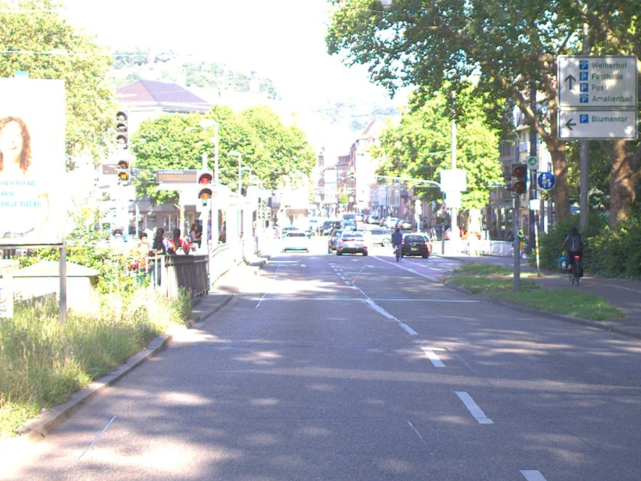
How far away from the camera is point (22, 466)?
11993mm

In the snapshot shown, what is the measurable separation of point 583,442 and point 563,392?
451cm

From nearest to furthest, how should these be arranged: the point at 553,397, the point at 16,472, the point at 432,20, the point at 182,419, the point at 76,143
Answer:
the point at 16,472 < the point at 182,419 < the point at 553,397 < the point at 76,143 < the point at 432,20

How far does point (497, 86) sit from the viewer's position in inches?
2756

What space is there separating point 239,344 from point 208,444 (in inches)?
415

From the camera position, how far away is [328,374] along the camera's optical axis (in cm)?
1934

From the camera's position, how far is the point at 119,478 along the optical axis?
11511 mm

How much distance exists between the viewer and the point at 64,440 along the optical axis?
1346 cm

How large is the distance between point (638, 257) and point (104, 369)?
38.6m

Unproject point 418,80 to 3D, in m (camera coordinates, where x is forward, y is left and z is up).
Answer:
(65.71, -3.52, 5.71)

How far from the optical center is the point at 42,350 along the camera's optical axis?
16.9 meters

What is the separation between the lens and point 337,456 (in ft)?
40.9

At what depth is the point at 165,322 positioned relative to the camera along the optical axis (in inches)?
950

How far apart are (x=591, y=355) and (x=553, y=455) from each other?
1026 centimetres

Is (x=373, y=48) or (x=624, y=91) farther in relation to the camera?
(x=373, y=48)

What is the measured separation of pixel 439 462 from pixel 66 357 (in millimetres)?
5818

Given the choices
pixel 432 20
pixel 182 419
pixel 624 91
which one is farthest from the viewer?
pixel 432 20

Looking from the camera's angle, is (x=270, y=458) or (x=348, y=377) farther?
(x=348, y=377)

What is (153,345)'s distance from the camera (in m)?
21.8

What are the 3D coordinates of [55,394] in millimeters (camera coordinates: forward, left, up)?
(14873, 2142, -1238)

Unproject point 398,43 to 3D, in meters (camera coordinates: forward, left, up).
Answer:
(63.75, -2.72, 6.83)

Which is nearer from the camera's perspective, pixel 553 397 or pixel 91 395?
pixel 91 395

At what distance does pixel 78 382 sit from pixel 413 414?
3014 millimetres
